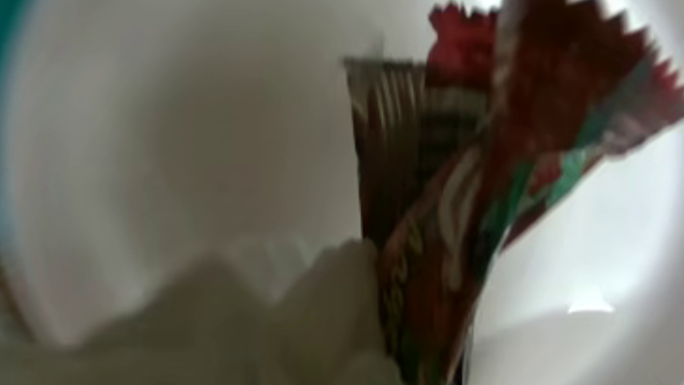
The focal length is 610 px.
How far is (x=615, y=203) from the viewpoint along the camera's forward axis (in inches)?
5.95

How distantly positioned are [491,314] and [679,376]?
0.160ft

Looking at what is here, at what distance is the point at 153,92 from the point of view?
154 mm

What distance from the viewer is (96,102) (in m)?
0.15

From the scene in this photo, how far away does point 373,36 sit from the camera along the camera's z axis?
0.14 metres

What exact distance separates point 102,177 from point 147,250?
0.02 meters

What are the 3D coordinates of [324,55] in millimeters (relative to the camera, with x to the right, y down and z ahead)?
(-4, -33, 147)

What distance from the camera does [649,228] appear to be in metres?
0.15

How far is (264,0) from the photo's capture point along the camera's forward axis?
14.3 cm

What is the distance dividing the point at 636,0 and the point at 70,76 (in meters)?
0.14

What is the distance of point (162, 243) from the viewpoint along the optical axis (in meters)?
0.17

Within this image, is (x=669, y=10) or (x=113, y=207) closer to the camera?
(x=669, y=10)

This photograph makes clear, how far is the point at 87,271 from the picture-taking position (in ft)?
0.55

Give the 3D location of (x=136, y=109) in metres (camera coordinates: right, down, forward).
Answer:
(-0.051, -0.021, 0.156)

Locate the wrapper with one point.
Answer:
[506,160]

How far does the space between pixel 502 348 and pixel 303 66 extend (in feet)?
0.30

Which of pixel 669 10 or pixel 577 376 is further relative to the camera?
pixel 577 376

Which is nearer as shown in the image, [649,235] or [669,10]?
[669,10]
